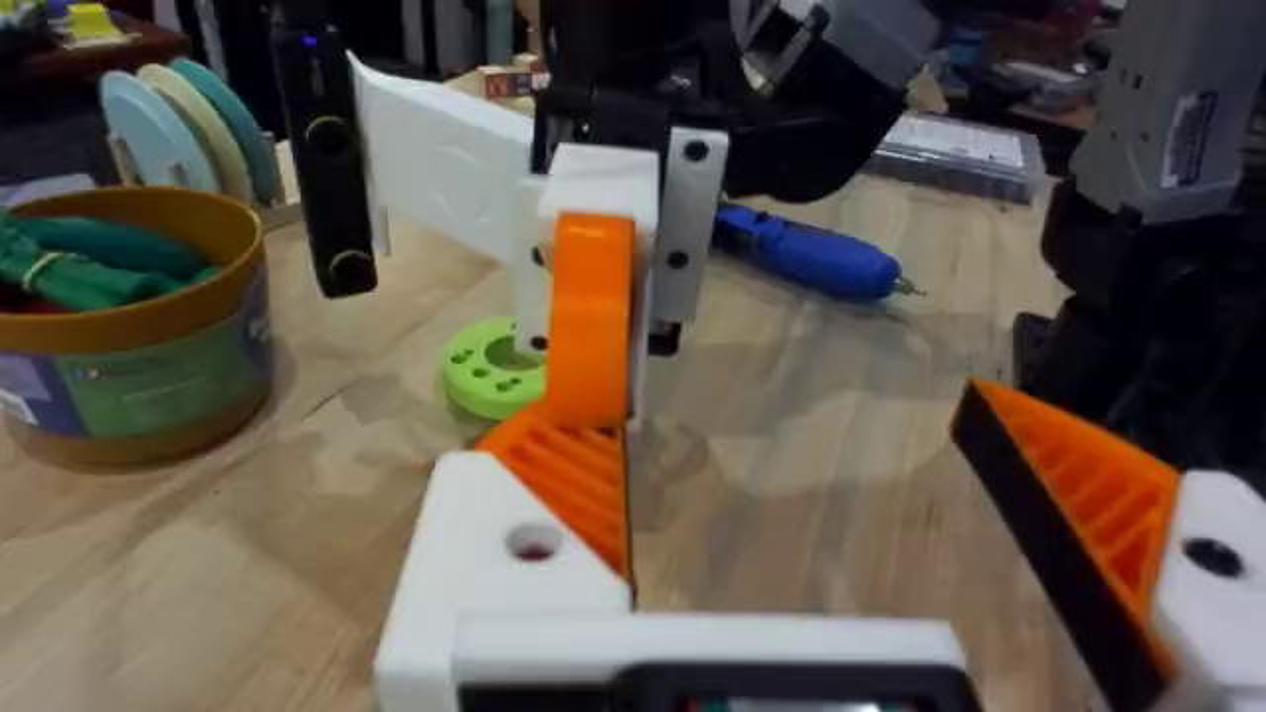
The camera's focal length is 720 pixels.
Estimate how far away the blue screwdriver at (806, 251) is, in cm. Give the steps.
Physical size ~ 4.4 cm
Edge pixels: (797, 282), (814, 228)
Apparent size = sqrt((814 - 797)**2 + (282 - 228)**2) = 57 px
Depth = focal length * physical size / apparent size = 720 * 4.4 / 57 = 55.6 cm
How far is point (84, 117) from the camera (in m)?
1.513
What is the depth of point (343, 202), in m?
0.308
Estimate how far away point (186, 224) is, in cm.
41.5
